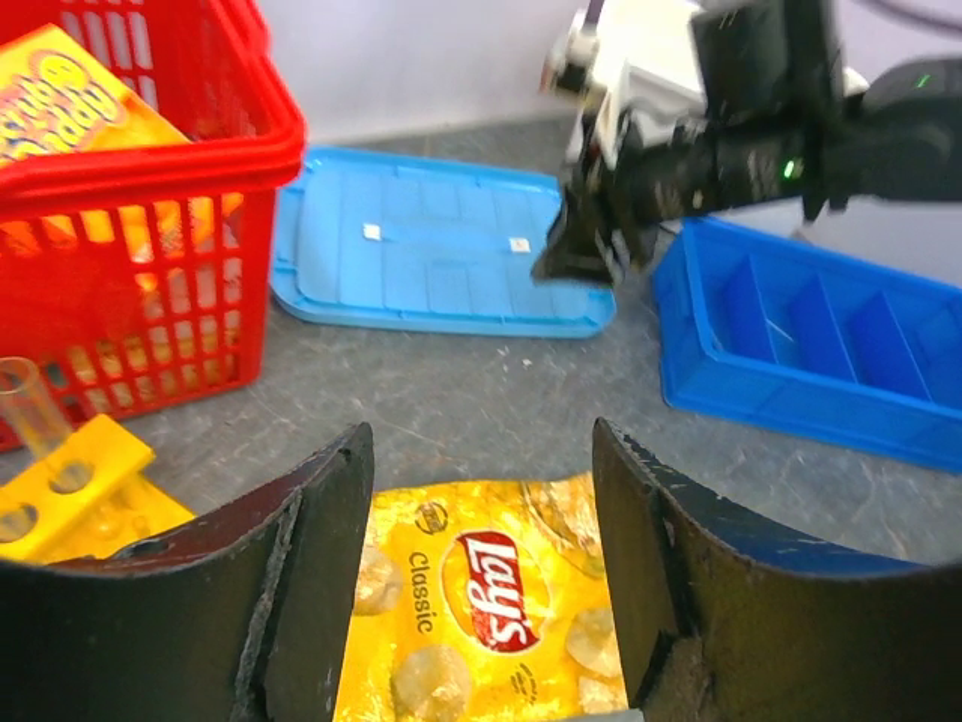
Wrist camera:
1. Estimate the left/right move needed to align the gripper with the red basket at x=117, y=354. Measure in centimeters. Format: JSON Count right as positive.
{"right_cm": -22.6}
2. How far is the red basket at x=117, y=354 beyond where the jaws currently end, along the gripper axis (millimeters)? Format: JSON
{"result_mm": 156}
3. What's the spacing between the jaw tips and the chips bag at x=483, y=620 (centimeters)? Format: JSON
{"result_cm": 28.2}
